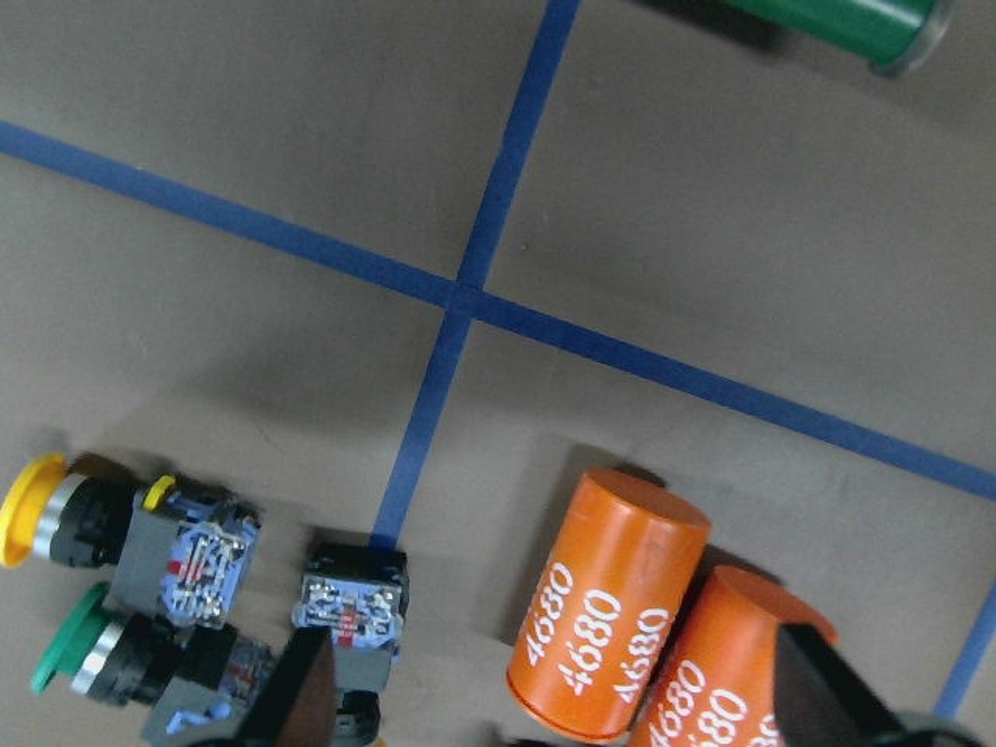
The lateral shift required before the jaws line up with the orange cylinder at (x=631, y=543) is 28 mm right.
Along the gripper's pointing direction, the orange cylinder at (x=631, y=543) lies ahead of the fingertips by 66 mm.
